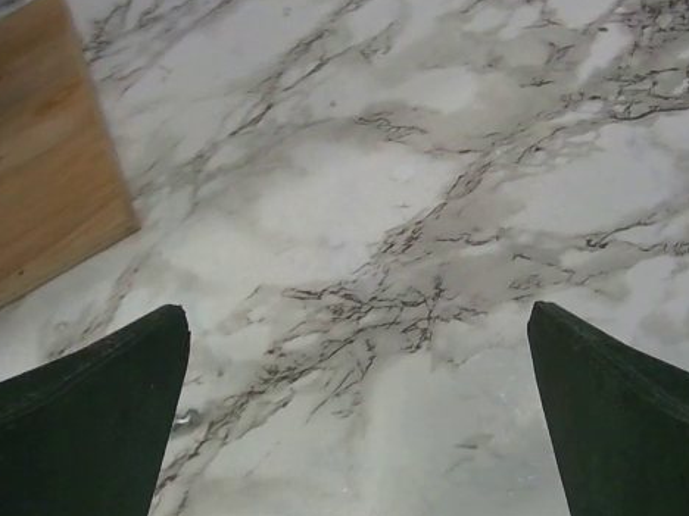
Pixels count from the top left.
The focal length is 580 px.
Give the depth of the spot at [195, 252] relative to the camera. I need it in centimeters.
31.5 cm.

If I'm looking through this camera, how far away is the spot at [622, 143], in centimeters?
26.8 cm.

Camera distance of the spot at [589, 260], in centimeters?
25.2 cm.

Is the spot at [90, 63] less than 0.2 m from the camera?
No.

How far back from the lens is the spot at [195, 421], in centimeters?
27.8 cm.

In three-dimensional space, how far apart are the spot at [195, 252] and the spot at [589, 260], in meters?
0.199 m.

